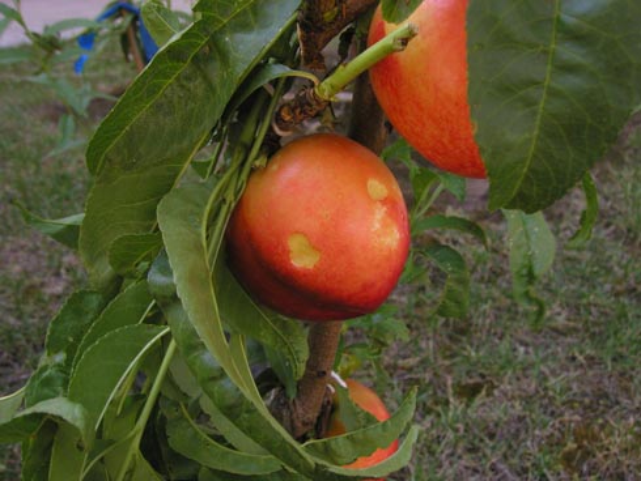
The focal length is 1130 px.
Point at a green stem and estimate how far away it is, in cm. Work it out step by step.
Position in the image: (365, 62)
Opposite edges: (317, 94), (415, 26)
Size in pixels = √((415 - 317)² + (94 - 26)²) = 119 px
Physical size ≈ 4.4 cm
Depth = focal length × physical size / size in pixels = 1130 × 4.4 / 119 = 41.8 cm
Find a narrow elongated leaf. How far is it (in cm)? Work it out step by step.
Position in the image: (217, 375)
Opposite edges: (155, 263), (304, 472)
Size in pixels = √((304 - 155)² + (472 - 263)²) = 257 px
Physical size ≈ 9.1 cm
Depth = focal length × physical size / size in pixels = 1130 × 9.1 / 257 = 40.0 cm
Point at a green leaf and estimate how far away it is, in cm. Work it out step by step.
Position in the image: (208, 323)
Opposite edges: (164, 200), (300, 469)
Size in pixels = √((300 - 164)² + (469 - 200)²) = 301 px
Physical size ≈ 10.8 cm
Depth = focal length × physical size / size in pixels = 1130 × 10.8 / 301 = 40.5 cm
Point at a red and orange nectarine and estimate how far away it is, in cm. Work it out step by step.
Position in the image: (319, 230)
Opposite edges: (285, 314), (356, 143)
Size in pixels = √((356 - 285)² + (314 - 143)²) = 185 px
Physical size ≈ 7.4 cm
Depth = focal length × physical size / size in pixels = 1130 × 7.4 / 185 = 45.2 cm
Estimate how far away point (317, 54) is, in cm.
44.5
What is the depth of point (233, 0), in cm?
41.3
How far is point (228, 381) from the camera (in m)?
0.403
